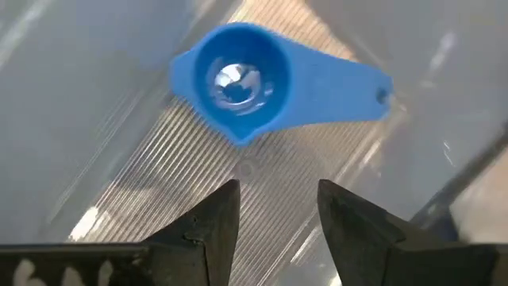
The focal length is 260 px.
Q: How far forward of the tool tip is the blue cup near (234, 75), along the tool axis? Measure in inches. Format: JSON
A: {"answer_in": 1.9}
Q: For this frame, decide whether the end effector is aligned with the blue cup near (234, 75) to within 0.8 in. Format: JSON
A: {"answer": false}
